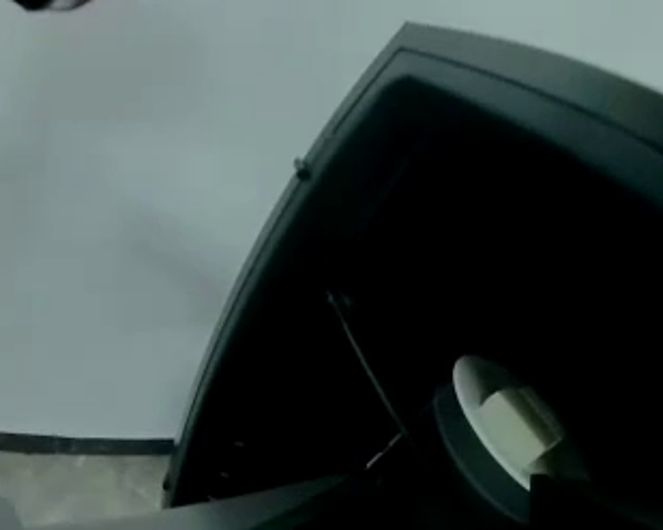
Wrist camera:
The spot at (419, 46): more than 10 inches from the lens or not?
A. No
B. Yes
A
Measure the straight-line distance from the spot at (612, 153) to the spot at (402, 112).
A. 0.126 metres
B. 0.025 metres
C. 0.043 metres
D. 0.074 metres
A
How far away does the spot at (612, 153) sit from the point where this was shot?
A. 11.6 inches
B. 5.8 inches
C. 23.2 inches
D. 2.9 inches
D
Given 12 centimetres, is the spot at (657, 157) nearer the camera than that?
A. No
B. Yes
B
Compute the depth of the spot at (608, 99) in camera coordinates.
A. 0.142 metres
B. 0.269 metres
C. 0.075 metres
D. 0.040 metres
C
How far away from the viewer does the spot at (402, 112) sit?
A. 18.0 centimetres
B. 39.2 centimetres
A
